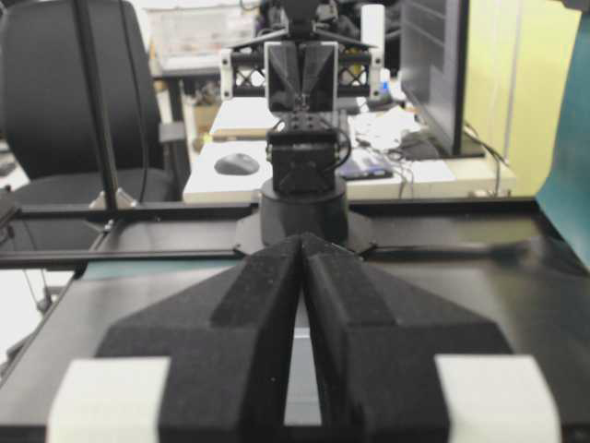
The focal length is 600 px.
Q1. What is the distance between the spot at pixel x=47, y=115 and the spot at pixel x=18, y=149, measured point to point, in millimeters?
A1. Around 124mm, point to point.

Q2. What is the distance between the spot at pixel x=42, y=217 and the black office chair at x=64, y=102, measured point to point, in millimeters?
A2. Around 782mm, point to point.

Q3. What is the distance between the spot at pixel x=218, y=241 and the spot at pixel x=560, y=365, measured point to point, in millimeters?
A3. Around 413mm, point to point.

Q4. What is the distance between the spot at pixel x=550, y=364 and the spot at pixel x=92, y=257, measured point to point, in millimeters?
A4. Around 504mm, point to point.

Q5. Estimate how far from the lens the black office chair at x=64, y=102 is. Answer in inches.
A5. I'd estimate 60.1in.

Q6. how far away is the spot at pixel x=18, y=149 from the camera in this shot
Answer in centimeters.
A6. About 155.5cm from the camera.

